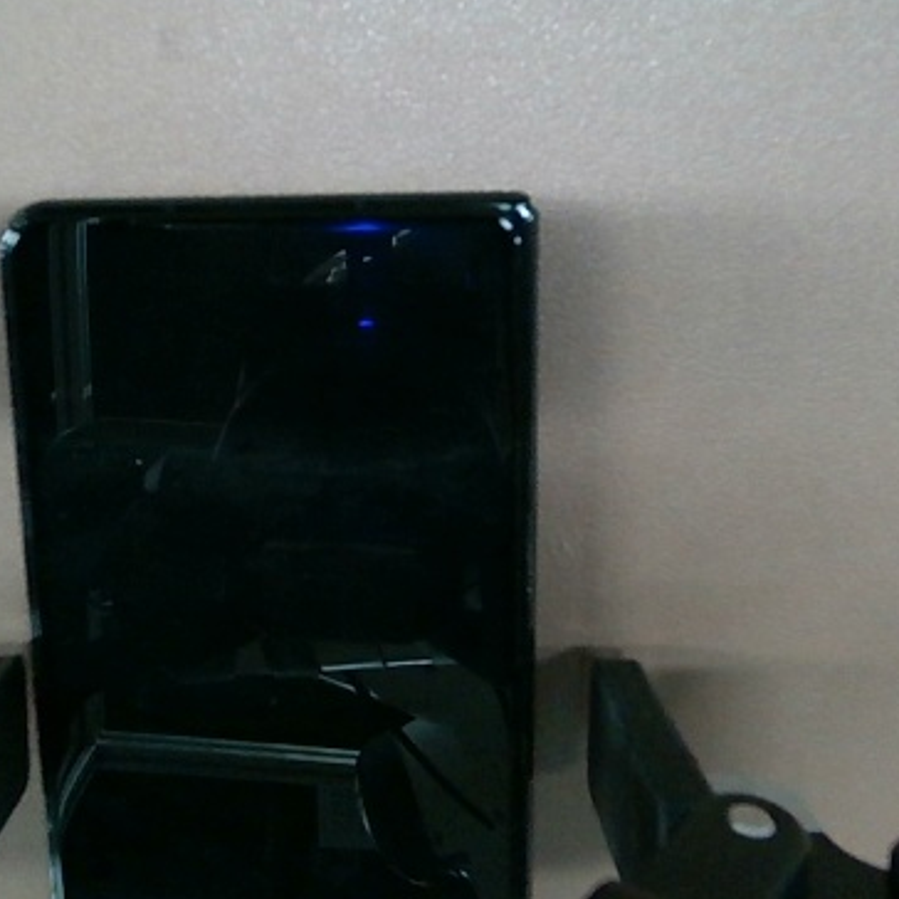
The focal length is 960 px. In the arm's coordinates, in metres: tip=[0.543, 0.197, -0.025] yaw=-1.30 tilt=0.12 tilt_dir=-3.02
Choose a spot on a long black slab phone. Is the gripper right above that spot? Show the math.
Long black slab phone: pixel (275, 544)
Where the gripper would land: (310, 681)
Gap right in the picture ~ -0.001 m
Gap up in the picture ~ 0.039 m
Picture right, in the arm's axes = (cos(yaw), sin(yaw)) = (cos(-1.30), sin(-1.30)) = (0.267, -0.964)
Picture up, in the arm's axes = (-sin(yaw), cos(yaw)) = (0.964, 0.267)
Move = gap right * picture right + gap up * picture up = -0.001 * (0.267, -0.964) + 0.039 * (0.964, 0.267) = (0.037, 0.011) m
New position = tip + move = (0.543, 0.197) + (0.037, 0.011) = (0.580, 0.208) m
Length of the move = sqrt(0.037**2 + 0.011**2) = 0.039 m
Lined up (within 0.02 m)? 0.039 >= 0.02, so no
